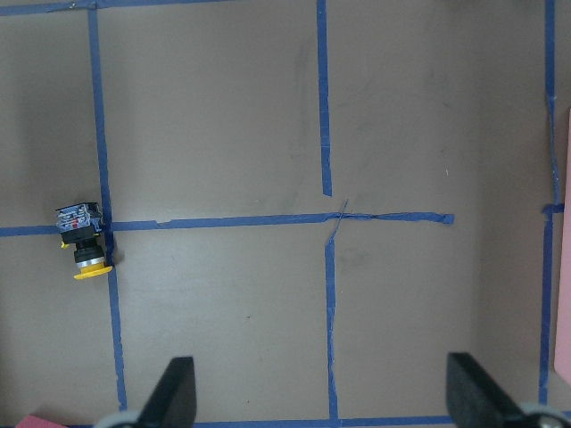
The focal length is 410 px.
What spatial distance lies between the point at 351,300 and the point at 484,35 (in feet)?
1.018

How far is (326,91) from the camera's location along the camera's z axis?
435 mm

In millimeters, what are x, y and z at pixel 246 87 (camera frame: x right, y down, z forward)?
(-42, -135, 437)

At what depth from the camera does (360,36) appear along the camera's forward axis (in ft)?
1.405

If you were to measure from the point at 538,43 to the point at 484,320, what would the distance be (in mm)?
298

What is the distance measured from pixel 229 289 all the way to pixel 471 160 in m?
0.294

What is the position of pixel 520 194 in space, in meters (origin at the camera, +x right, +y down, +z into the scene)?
(0.249, -0.022, 0.440)

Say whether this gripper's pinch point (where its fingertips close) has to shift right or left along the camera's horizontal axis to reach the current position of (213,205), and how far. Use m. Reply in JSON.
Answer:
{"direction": "left", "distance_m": 0.092}

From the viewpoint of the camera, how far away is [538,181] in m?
0.438

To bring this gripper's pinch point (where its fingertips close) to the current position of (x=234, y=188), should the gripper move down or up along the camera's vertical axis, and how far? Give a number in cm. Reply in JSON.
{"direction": "up", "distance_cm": 8.7}

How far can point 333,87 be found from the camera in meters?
0.434

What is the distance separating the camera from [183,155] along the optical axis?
0.446m

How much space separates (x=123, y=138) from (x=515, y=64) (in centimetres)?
41.9

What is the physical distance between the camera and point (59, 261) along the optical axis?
0.463 m

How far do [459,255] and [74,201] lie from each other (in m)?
0.424

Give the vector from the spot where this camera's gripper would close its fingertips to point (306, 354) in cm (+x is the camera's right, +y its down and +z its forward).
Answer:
(1.0, 9.8, 30.3)

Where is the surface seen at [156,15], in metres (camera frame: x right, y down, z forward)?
(-0.136, -0.209, 0.432)

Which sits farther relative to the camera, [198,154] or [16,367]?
[16,367]

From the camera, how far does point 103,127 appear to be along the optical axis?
0.446 metres

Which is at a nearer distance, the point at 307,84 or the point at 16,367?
the point at 307,84

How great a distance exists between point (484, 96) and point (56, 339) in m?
0.539

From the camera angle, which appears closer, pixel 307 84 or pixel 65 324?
pixel 307 84

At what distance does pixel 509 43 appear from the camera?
425mm

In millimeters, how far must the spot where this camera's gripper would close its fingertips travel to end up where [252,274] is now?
300

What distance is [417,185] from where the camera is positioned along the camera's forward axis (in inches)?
17.39
